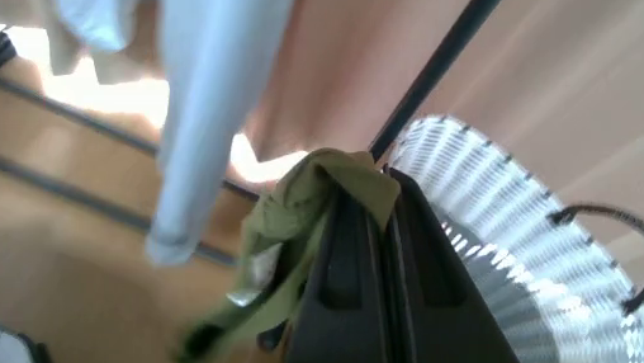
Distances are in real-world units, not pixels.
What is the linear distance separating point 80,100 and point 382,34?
61.3 centimetres

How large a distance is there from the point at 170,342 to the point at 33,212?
1.077ft

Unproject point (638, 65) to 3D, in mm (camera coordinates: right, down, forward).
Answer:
(506, -186, 630)

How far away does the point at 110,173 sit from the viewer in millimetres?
802

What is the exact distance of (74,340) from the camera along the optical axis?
0.67 m

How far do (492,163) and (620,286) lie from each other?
22.5 centimetres

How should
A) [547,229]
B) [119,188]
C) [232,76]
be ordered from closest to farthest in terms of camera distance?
[232,76] < [547,229] < [119,188]

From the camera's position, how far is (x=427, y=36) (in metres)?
0.62

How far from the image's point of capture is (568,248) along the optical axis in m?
0.55

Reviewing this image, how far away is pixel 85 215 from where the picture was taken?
2.484ft

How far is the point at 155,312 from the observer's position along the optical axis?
0.72m

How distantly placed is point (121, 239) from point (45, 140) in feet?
0.79

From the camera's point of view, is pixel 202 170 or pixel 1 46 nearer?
pixel 202 170

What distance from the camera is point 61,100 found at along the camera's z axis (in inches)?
32.96

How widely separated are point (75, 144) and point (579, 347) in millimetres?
917

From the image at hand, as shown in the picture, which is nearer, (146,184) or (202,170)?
(202,170)

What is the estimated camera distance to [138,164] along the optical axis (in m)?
0.82

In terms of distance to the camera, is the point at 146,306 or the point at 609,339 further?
the point at 146,306

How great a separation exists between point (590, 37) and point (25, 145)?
0.98 metres

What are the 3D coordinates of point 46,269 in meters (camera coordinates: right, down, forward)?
(-0.460, 0.148, 0.703)

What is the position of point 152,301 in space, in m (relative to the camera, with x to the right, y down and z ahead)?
(-0.296, 0.211, 0.728)

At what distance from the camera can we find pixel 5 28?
31.75 inches

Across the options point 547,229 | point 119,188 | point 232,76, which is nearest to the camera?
point 232,76
